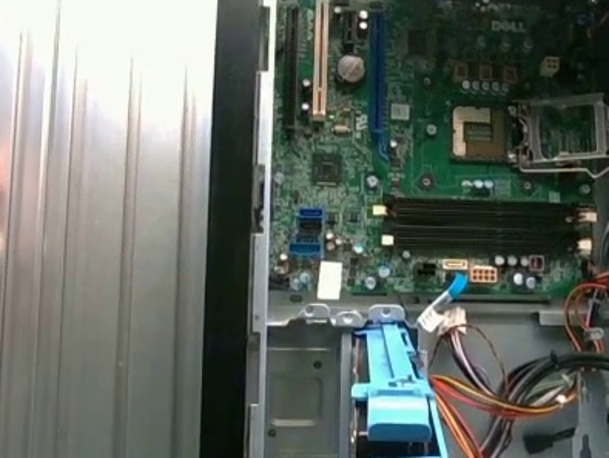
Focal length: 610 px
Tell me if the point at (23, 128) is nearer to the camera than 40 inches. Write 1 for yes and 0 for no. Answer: 1
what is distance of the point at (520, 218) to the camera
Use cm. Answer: 43 centimeters
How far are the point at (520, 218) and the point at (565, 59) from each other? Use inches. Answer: 5 inches
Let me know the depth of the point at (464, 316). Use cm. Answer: 43 centimeters
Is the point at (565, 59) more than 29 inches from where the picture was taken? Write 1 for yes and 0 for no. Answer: 0
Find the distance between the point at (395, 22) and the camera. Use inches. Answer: 18 inches
